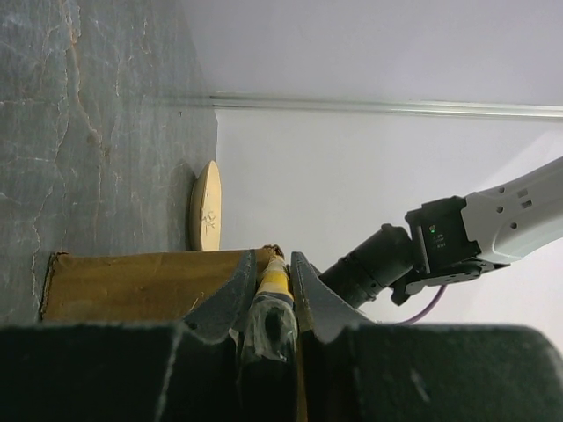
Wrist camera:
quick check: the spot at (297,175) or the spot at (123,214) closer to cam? spot at (123,214)
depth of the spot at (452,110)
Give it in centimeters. 88.2
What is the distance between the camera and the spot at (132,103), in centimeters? 31.4
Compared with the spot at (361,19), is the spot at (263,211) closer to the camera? no
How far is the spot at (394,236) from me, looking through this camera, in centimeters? 37.3
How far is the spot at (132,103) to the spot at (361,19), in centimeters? 46.4
